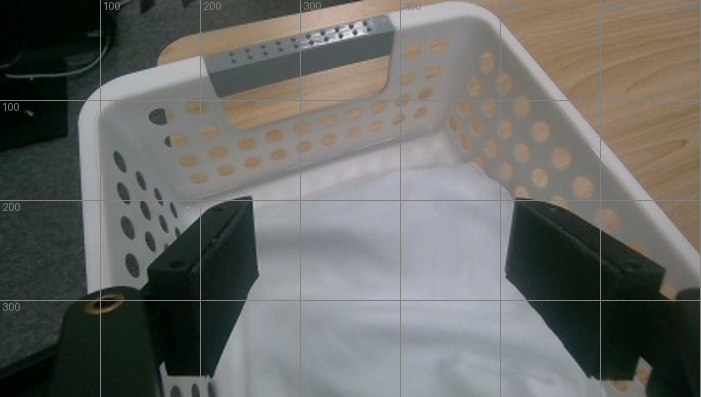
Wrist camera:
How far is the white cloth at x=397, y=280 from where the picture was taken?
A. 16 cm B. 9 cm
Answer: A. 16 cm
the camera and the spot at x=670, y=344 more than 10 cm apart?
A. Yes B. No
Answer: B. No
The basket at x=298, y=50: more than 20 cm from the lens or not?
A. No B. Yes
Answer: A. No
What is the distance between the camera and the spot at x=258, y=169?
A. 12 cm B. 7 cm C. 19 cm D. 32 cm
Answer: C. 19 cm
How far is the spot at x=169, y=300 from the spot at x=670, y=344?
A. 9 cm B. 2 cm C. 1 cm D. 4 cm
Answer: A. 9 cm
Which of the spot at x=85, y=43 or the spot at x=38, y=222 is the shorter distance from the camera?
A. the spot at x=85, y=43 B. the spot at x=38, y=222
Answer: B. the spot at x=38, y=222
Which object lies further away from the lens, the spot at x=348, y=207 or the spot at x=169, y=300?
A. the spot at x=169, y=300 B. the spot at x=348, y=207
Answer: B. the spot at x=348, y=207
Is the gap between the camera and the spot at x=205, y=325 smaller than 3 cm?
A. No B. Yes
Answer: A. No
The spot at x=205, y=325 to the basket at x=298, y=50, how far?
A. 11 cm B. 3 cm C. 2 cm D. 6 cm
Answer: A. 11 cm
